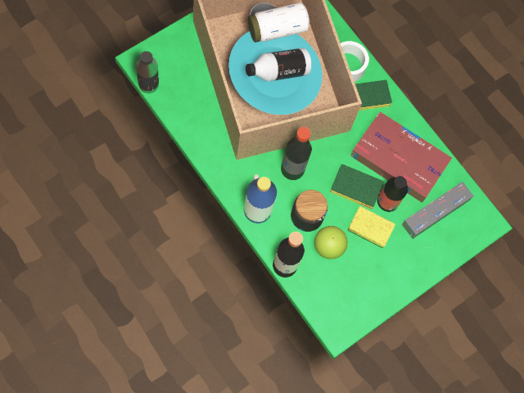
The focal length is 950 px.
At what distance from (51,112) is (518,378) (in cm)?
174.0

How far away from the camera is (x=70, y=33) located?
3.246m

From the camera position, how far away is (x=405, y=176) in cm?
231.9

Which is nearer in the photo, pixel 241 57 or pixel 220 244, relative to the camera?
pixel 241 57

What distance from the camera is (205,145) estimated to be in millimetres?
2350

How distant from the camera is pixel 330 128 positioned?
7.651ft

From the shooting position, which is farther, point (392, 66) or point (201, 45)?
point (392, 66)

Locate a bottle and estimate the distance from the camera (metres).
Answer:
(289,255), 2.107 metres

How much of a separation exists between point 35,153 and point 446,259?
146.1 cm

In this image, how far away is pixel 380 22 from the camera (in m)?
3.354

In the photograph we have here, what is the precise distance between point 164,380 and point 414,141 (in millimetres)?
1114

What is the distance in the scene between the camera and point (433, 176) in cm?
232.5

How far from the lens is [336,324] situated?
223.0 centimetres

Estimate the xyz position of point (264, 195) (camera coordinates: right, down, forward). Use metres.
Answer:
(0.005, -0.003, 2.145)

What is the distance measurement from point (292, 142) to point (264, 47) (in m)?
0.313

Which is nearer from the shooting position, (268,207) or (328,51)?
(268,207)

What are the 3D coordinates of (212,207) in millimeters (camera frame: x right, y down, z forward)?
(-161, 36, 3084)

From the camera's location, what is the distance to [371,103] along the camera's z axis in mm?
2395
